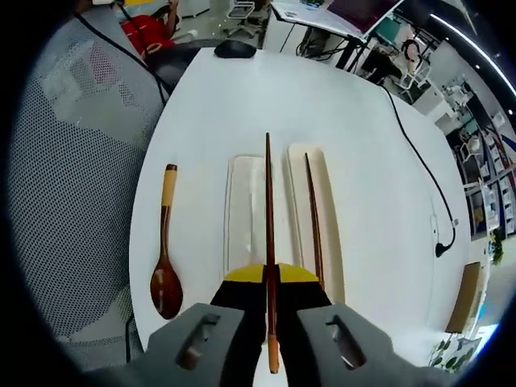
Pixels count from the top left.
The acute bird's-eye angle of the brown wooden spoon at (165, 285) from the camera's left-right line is 88°.
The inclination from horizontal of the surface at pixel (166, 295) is 14°.
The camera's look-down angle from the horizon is 70°.
